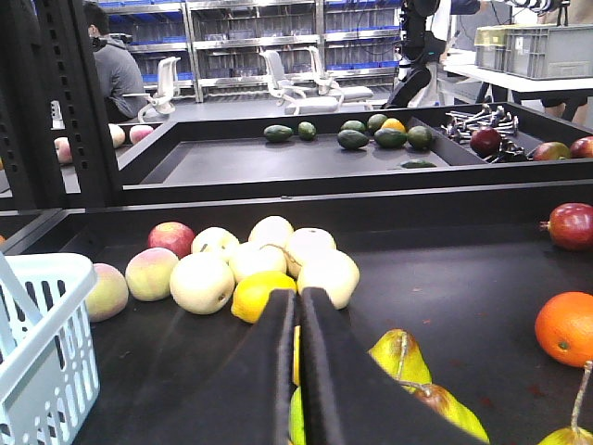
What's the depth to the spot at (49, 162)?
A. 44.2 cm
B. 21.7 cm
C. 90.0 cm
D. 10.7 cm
C.

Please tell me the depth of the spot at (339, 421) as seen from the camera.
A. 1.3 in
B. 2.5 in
B.

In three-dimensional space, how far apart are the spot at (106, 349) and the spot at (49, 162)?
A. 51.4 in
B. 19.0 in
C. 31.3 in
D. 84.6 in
B.

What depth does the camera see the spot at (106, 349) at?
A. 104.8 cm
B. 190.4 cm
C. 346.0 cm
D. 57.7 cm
D.

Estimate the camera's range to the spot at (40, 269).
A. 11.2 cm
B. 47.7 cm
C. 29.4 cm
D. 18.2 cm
B.

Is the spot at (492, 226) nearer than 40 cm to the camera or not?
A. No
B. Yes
A.

